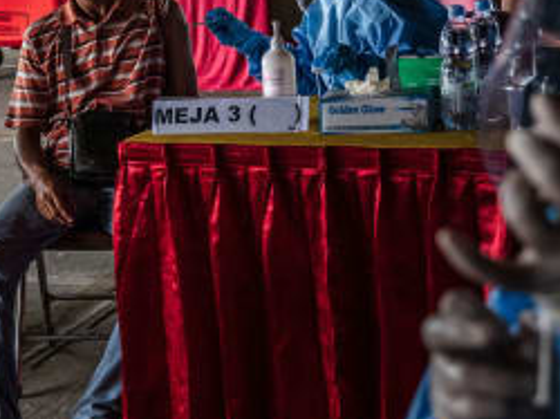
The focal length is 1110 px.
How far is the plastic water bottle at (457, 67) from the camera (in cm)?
271.9
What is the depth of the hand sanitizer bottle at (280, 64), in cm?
317.2
